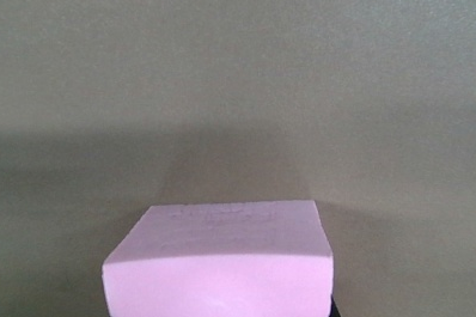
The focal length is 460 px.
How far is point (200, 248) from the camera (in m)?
0.129
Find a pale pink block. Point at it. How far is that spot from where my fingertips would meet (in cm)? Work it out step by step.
Where the fingertips would meet: pixel (229, 304), depth: about 16.4 cm
Pale pink block: pixel (215, 268), depth: about 12.1 cm
Ahead = object depth - fingertip depth = 12.1 - 16.4 = -4.3 cm
Right of the fingertips: about -0.1 cm
Down from the fingertips: about -2.5 cm
Straight-line distance = sqrt(ahead^2 + right^2 + down^2) = sqrt((-4.3)^2 + (-0.1)^2 + (-2.5)^2) = 5.0 cm
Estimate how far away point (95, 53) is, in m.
0.171
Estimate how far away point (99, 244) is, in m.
0.183
